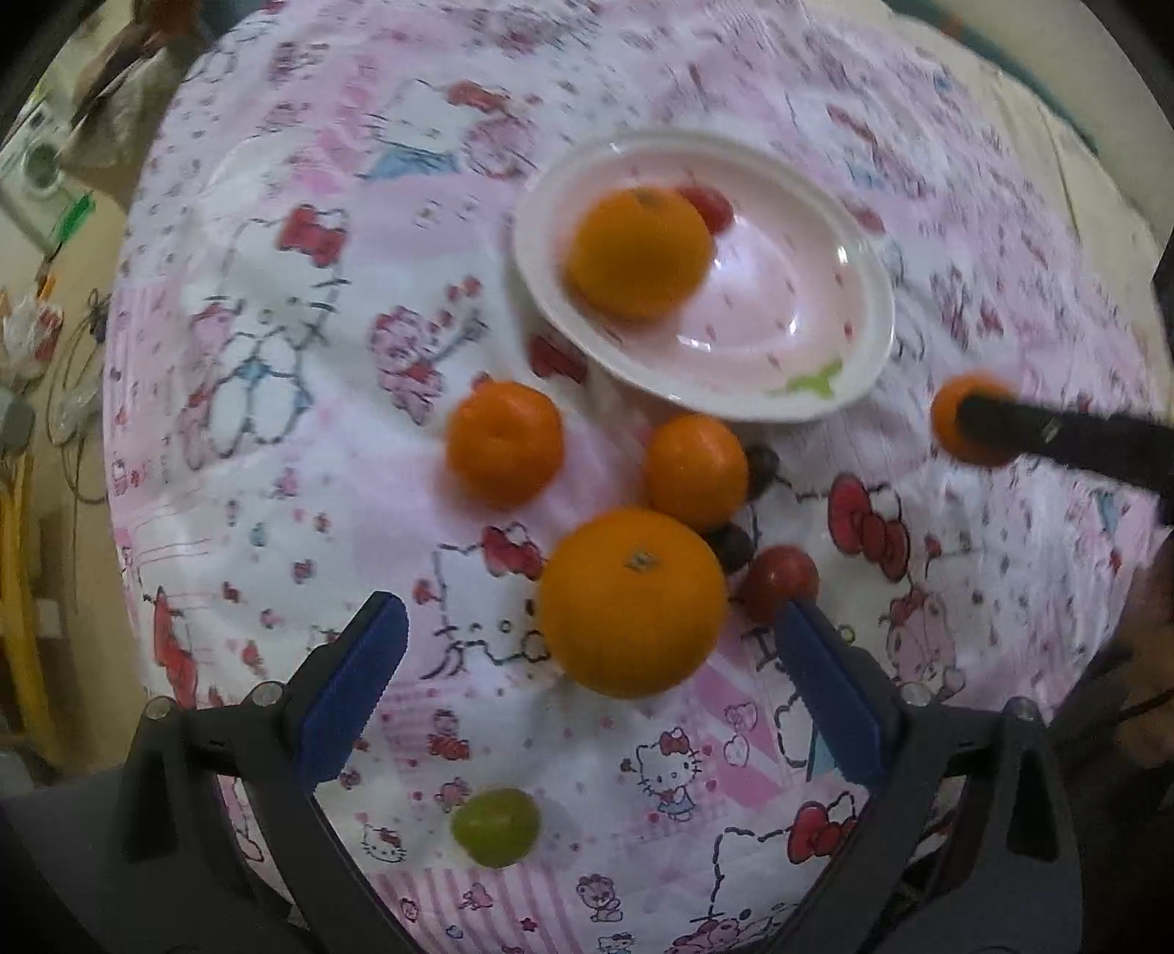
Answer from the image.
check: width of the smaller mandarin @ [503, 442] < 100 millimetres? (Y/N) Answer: Y
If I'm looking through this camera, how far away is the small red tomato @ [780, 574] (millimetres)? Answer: 156 millimetres
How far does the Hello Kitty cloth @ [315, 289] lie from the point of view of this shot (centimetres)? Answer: 16.7 centimetres
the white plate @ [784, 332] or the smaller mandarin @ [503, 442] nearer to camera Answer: The smaller mandarin
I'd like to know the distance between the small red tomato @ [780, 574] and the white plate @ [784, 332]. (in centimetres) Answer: 12.5 centimetres
